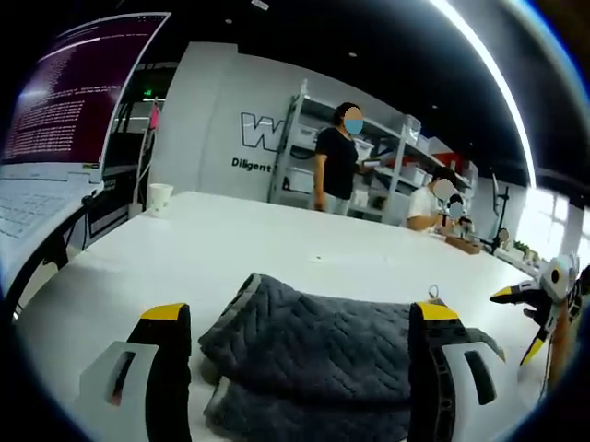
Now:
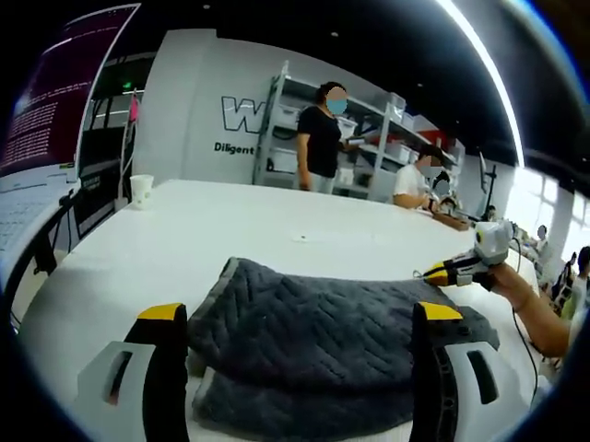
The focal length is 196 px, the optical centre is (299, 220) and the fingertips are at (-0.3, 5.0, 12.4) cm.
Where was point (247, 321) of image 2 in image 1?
[266, 334]
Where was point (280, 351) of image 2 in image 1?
[295, 364]
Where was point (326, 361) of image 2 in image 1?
[339, 376]
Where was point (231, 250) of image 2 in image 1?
[250, 265]
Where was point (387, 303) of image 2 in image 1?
[398, 324]
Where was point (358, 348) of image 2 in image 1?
[369, 365]
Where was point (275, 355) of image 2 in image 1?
[289, 368]
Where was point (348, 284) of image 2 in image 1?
[360, 305]
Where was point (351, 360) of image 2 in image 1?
[363, 376]
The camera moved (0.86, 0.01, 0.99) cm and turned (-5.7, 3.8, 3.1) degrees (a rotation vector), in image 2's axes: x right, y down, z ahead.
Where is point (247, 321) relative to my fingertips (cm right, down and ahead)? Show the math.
In image 1: (266, 334)
Lens distortion: too large to triangulate
Estimated depth ≈ 15.5 cm
Right of the camera ≈ -4.6 cm
Down from the camera ≈ 9.0 cm
From the fingertips = (right, down, depth) − fingertips = (-4.6, 9.0, 15.5) − (-0.3, 5.0, 12.4) = (-4.3, 4.0, 3.1) cm
Between the fingers? no
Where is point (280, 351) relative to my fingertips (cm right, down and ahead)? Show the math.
In image 1: (295, 364)
Lens distortion: too large to triangulate
Estimated depth ≈ 14.0 cm
Right of the camera ≈ -1.6 cm
Down from the camera ≈ 11.2 cm
From the fingertips = (right, down, depth) − fingertips = (-1.6, 11.2, 14.0) − (-0.3, 5.0, 12.4) = (-1.3, 6.2, 1.6) cm
Between the fingers? no
